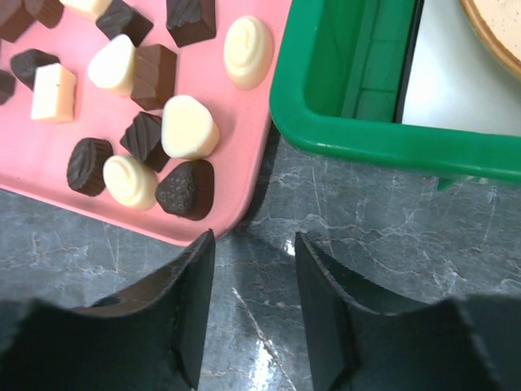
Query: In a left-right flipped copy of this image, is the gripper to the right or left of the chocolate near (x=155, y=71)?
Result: left
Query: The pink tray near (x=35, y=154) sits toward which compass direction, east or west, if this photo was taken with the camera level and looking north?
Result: west
